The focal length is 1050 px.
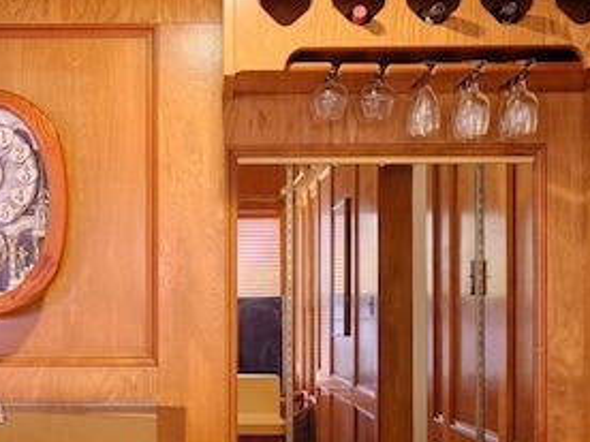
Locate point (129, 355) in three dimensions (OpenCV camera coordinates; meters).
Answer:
(-0.46, 0.38, 2.89)

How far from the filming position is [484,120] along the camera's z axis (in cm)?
258

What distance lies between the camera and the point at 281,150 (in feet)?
9.65

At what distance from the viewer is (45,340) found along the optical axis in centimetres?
289

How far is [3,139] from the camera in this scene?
2899 millimetres

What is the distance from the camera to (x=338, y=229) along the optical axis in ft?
9.70

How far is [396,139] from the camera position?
9.74ft

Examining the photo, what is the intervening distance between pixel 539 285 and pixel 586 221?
211 millimetres

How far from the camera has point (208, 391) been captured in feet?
9.49

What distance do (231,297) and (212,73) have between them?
2.06 ft

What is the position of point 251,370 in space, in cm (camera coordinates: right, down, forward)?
(-12, 42, 292)

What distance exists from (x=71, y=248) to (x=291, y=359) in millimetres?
694

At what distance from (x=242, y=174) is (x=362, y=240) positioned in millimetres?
384

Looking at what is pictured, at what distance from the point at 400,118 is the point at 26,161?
3.42ft

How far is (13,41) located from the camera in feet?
9.65

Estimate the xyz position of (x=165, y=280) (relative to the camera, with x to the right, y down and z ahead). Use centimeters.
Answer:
(-36, 17, 292)

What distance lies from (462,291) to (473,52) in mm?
661

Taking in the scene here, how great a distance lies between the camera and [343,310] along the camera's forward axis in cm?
297
